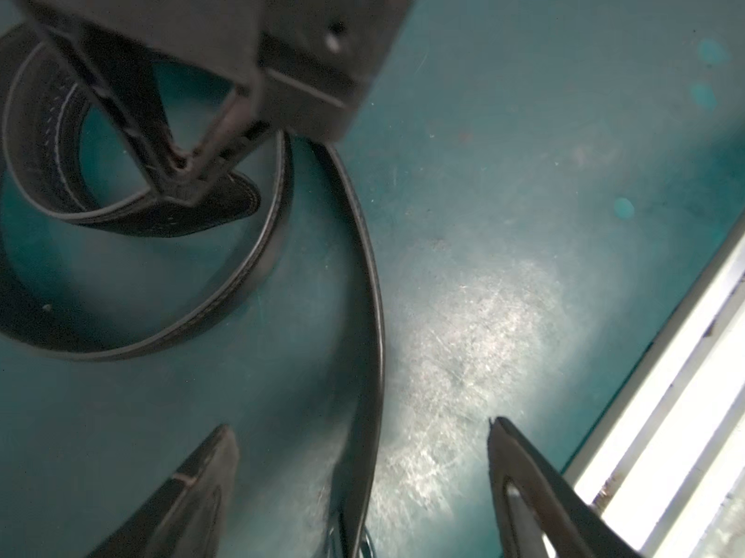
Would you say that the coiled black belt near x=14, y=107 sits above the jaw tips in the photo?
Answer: Yes
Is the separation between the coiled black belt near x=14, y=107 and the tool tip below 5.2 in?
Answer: No
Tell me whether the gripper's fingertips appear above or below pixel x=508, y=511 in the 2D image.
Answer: Above
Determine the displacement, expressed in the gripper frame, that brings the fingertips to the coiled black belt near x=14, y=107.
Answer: Left 6.1 in, up 3.4 in, forward 3.9 in
